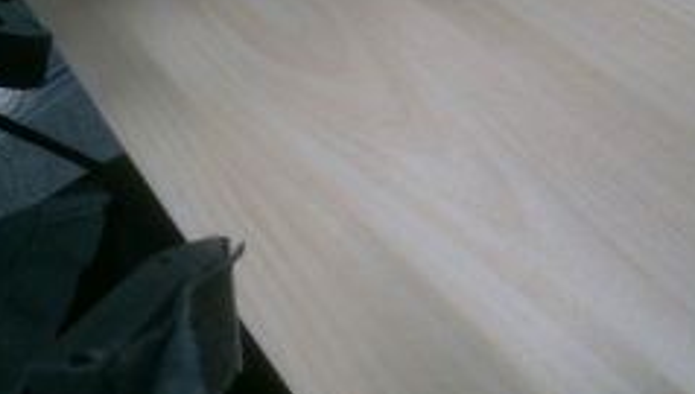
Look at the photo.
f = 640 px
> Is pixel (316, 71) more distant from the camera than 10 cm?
yes
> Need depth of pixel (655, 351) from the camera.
I'd estimate 11.8 cm.
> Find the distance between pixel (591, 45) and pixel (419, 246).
I'd say 7.4 cm.
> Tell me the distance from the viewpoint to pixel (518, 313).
About 13.1 cm from the camera.
